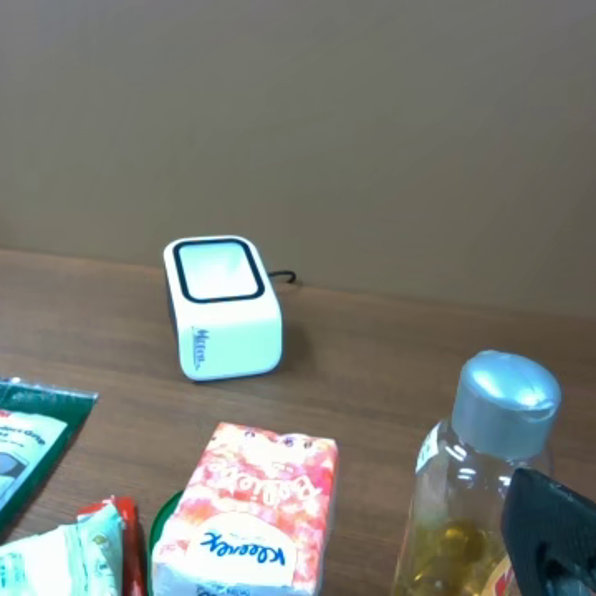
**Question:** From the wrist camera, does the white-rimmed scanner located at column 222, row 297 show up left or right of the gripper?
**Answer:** Left

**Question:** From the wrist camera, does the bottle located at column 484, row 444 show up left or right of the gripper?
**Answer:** Right

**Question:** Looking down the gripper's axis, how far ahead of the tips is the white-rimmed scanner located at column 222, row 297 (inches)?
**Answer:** 13.5 inches

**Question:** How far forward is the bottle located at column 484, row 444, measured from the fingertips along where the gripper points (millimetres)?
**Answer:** 70 millimetres

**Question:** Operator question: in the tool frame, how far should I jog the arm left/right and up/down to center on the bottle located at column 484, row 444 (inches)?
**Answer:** Right by 3.1 inches, down by 1.9 inches

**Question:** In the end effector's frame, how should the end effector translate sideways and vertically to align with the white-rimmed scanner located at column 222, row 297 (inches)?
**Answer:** Left by 0.8 inches, down by 4.7 inches

